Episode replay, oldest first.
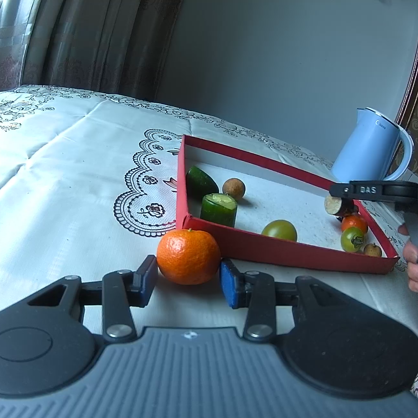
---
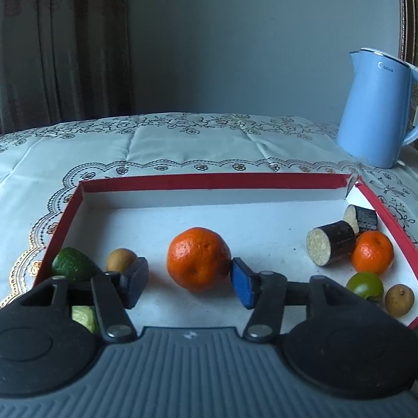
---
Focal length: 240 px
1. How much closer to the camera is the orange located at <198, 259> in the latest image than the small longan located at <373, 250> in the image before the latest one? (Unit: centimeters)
10.5cm
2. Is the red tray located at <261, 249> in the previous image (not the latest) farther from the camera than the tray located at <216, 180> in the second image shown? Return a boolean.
false
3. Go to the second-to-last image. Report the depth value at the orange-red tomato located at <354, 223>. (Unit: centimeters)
around 28.2cm
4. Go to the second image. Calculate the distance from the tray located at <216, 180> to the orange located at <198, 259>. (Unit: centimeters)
around 10.9cm
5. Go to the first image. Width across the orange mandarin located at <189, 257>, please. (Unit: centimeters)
around 4.0cm
